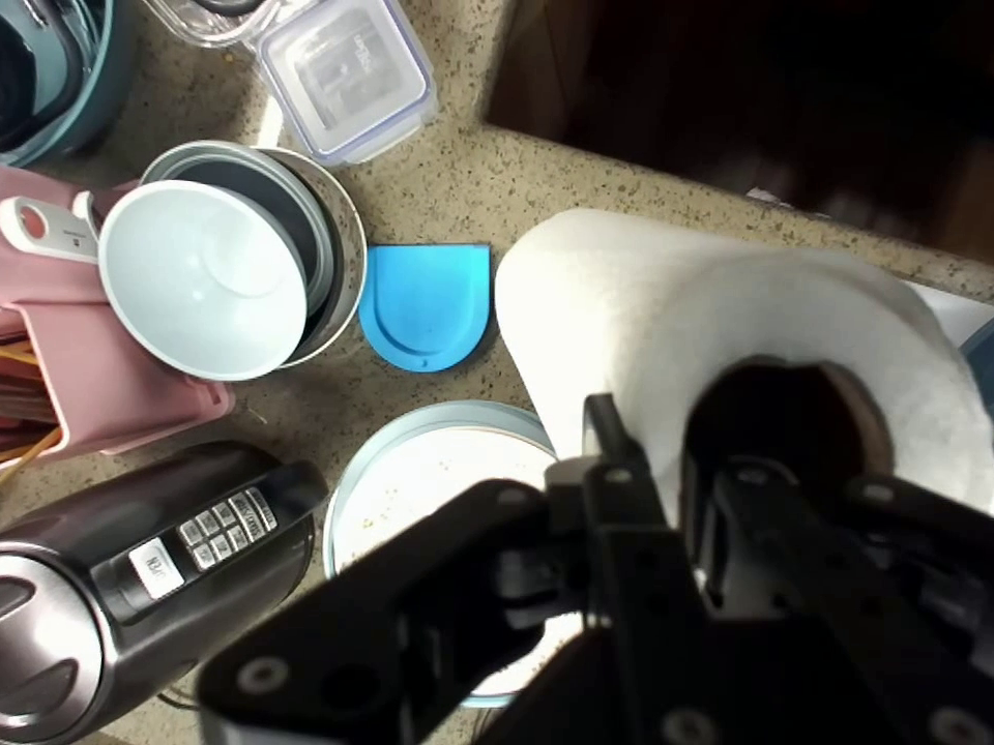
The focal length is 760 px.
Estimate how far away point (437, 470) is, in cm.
48.0
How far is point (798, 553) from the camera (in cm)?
10.0
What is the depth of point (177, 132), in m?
0.64
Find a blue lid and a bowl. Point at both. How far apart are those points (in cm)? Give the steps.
Blue lid: at (427, 280), depth ≈ 61.4 cm
Bowl: at (197, 251), depth ≈ 55.9 cm
Offset in the image plane ≈ 16.4 cm
Depth offset = 61.4 - 55.9 = 5.5 cm
Straight-line distance = √(offset in the image plane² + depth offset²) = √(16.4² + 5.5²) = 17.3 cm
